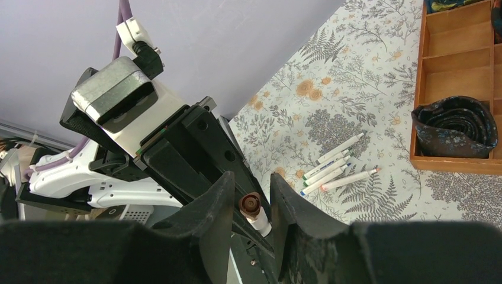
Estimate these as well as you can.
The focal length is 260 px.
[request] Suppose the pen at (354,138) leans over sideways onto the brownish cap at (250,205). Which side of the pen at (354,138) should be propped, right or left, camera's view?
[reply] left
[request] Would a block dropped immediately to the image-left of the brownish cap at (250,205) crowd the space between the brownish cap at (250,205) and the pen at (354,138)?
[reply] no
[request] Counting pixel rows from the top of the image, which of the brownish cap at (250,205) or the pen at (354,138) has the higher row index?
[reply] the brownish cap
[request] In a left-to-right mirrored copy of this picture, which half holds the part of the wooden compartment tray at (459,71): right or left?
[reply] left
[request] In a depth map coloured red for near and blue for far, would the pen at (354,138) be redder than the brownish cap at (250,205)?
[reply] no
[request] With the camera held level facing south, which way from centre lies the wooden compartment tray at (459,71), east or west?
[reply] west
